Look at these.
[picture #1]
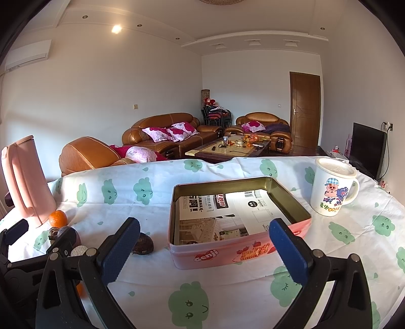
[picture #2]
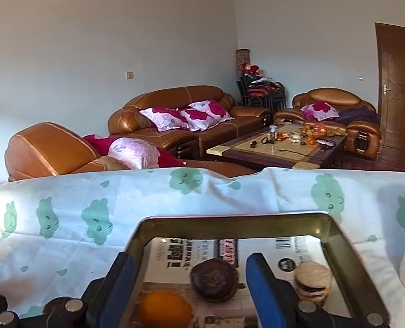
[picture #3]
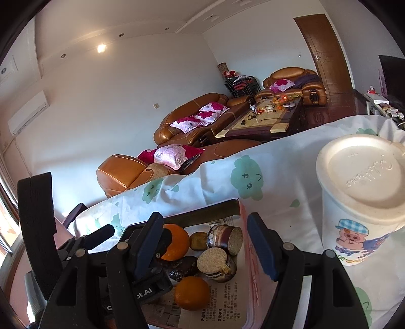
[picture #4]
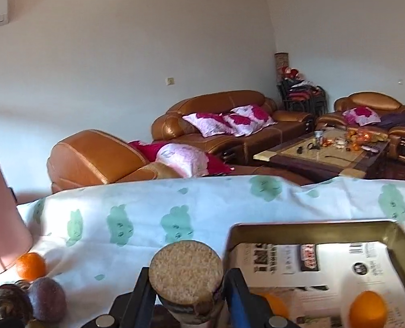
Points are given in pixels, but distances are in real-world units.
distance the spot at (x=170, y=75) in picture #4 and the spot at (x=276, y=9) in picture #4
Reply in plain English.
292.2 centimeters or so.
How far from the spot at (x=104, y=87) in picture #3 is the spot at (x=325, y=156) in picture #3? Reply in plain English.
Approximately 293.1 centimeters.
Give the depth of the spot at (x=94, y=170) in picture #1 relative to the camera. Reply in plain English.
Approximately 34.8 centimeters.
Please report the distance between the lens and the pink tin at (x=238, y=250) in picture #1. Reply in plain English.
The depth is 17.0 centimeters.
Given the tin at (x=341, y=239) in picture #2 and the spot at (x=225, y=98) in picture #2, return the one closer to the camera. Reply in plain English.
Closer: the tin at (x=341, y=239) in picture #2
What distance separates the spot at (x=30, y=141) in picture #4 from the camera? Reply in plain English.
I'd say 188.9 centimeters.
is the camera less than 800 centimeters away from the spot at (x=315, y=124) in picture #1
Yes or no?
Yes.
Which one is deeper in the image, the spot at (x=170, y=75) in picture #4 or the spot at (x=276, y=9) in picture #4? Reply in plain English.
The spot at (x=276, y=9) in picture #4, it's more distant.
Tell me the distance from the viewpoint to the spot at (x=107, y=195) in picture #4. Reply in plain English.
The camera is 36.6 centimeters from the spot at (x=107, y=195) in picture #4.
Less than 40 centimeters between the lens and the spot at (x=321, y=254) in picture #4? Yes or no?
Yes.
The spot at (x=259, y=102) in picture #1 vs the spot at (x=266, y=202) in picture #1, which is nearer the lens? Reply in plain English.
The spot at (x=266, y=202) in picture #1 sits closer.
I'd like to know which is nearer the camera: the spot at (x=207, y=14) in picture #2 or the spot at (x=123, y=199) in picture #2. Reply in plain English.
Pretty sure it's the spot at (x=123, y=199) in picture #2.
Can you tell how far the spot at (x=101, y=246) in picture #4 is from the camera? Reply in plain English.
Somewhere near 32.6 centimeters.
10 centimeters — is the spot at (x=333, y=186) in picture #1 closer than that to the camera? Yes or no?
No.
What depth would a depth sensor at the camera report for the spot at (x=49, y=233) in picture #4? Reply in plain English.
It's 37.7 centimeters away.
